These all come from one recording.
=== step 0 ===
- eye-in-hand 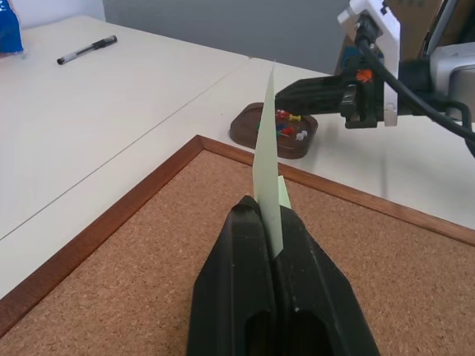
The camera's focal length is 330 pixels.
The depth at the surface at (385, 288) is 20.5 cm.
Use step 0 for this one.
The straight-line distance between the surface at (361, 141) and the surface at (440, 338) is 22.1 cm.
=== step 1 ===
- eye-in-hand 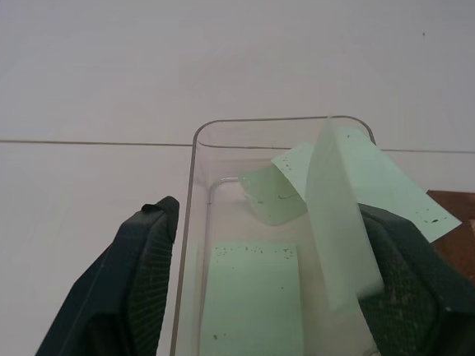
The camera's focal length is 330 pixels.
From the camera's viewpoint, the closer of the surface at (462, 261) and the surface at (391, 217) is the surface at (391, 217).
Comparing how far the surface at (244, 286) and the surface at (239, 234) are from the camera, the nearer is the surface at (244, 286).
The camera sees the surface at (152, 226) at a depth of 7.7 cm.
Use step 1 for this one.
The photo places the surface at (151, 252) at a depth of 7.2 cm.
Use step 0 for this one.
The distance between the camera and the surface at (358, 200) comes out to 27.1 cm.
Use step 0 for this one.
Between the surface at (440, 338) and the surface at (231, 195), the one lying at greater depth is the surface at (231, 195).
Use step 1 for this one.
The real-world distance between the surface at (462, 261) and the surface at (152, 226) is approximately 19.5 cm.
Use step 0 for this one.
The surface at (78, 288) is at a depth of 18.3 cm.
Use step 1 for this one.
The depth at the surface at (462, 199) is 22.1 cm.
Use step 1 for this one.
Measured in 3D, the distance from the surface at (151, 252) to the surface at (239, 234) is 15.0 cm.
